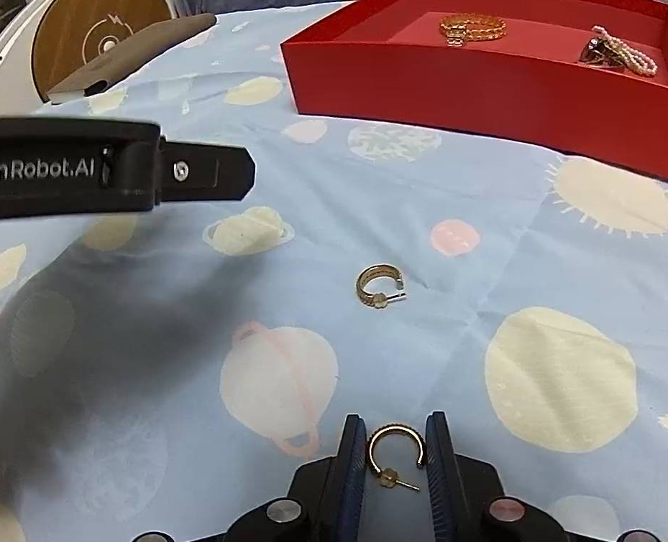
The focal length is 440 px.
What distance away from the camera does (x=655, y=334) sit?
12.4cm

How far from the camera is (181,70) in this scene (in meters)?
0.40

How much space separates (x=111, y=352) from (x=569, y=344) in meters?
0.18

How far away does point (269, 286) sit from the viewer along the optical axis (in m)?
0.17

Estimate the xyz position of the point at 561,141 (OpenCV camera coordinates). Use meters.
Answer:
(0.112, -0.068, 0.195)

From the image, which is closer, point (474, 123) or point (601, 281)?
point (601, 281)

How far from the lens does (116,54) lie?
19.15 inches

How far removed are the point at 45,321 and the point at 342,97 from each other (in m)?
0.20

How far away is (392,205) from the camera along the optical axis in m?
0.19

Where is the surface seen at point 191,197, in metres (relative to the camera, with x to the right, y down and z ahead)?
(-0.044, -0.023, 0.129)

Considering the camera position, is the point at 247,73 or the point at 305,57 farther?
the point at 247,73

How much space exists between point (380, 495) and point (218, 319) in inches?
3.60

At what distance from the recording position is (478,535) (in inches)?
2.68

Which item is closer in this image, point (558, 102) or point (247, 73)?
point (558, 102)

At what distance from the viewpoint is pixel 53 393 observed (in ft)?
0.53

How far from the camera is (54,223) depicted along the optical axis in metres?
0.26

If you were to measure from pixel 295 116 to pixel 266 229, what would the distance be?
0.11 metres
